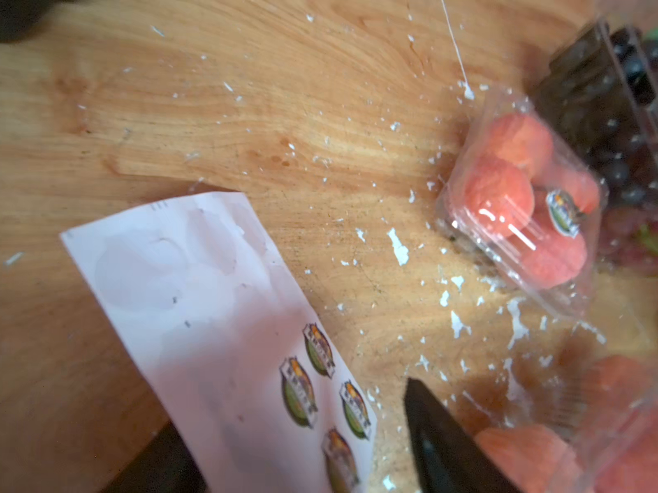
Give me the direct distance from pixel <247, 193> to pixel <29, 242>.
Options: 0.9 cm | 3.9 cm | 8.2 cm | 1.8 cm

8.2 cm

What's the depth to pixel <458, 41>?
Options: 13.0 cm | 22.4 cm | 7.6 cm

22.4 cm

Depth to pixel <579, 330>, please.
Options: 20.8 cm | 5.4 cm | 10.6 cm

20.8 cm

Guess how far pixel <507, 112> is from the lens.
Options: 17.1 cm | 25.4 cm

17.1 cm

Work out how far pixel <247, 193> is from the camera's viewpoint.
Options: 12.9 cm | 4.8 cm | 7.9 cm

12.9 cm

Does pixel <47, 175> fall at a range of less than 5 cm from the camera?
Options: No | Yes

No

